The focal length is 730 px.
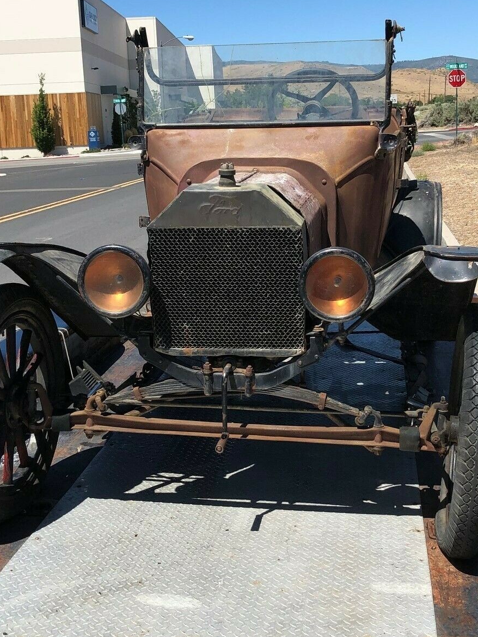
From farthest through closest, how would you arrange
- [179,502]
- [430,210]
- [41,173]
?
[41,173]
[430,210]
[179,502]

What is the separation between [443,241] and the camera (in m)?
9.11

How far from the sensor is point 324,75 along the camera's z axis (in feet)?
14.3

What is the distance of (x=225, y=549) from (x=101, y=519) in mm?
593

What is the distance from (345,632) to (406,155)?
409 cm

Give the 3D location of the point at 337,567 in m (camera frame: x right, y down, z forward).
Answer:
(0.38, 0.97, 2.86)

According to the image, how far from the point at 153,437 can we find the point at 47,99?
126 ft

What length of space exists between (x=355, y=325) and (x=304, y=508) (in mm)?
901

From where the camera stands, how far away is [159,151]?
4.07 m

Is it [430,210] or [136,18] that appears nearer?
[430,210]

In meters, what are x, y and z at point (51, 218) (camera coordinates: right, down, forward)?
(-3.28, -1.75, 12.83)

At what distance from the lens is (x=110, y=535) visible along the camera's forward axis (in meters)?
3.09

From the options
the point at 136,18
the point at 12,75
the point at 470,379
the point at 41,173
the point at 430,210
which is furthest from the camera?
the point at 136,18

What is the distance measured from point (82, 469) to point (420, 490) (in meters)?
1.66

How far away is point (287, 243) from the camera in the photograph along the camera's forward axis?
2.85 meters

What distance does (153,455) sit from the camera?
12.5 feet

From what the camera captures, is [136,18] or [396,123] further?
[136,18]

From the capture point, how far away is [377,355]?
4212 millimetres

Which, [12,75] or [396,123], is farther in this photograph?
[12,75]

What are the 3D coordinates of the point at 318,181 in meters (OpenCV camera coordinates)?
(0.40, -0.69, 3.70)

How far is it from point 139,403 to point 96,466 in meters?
0.75

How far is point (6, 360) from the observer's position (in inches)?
135

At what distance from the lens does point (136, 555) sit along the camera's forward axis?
116 inches
